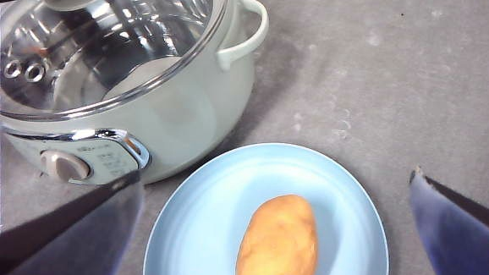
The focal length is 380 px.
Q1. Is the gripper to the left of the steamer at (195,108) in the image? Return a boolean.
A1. false

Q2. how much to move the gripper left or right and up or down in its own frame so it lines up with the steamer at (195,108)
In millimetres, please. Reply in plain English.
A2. The sideways and vertical offset from the gripper's axis to the steamer at (195,108) is 69 mm to the left and 47 mm down.

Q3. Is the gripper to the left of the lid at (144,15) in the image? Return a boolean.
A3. false

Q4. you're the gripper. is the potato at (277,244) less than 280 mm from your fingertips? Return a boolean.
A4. true

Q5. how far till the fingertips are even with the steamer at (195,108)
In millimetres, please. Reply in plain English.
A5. Along the tool axis, the steamer at (195,108) sits beyond the tool tip by 188 mm.

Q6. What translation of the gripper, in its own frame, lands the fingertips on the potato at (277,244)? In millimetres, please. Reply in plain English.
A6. In the end effector's own frame, reaching the potato at (277,244) takes a move of 1 mm to the right, 122 mm down and 109 mm forward.

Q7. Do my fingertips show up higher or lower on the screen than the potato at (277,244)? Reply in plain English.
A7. The fingertips are higher in the picture.

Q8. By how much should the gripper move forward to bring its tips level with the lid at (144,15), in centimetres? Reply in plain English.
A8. Counting only the direction the gripper points, the lid at (144,15) is ahead of the jaw tips by 33.1 cm.

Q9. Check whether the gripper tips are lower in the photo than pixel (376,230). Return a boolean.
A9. False.

